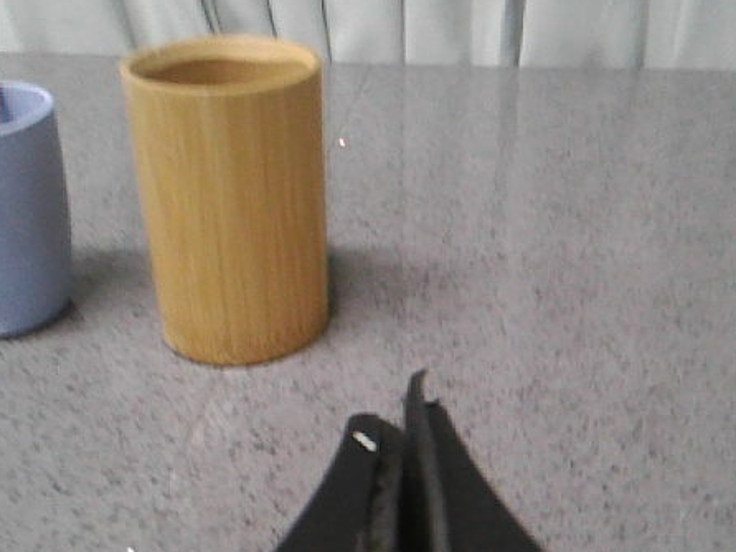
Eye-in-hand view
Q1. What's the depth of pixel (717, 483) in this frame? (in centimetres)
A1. 30.2

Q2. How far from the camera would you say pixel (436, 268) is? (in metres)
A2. 0.439

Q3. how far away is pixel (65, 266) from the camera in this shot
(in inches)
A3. 15.6

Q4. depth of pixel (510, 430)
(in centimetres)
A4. 32.8

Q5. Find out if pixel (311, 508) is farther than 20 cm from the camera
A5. No.

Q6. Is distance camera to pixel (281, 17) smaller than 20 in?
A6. No.

